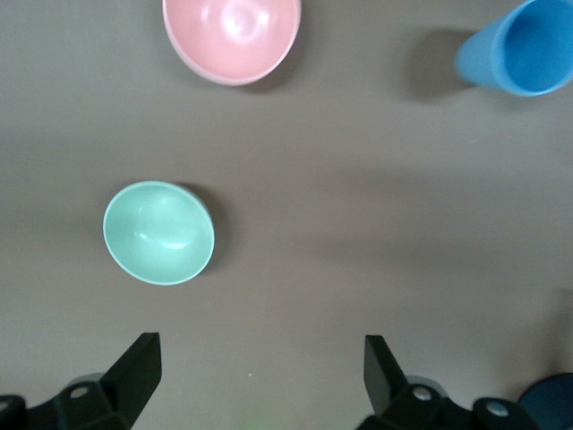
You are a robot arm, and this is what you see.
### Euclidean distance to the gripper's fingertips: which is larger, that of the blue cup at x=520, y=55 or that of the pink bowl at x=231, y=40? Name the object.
The blue cup

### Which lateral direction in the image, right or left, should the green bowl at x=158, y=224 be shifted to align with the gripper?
Right

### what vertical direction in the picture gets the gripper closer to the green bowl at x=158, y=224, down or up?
Up

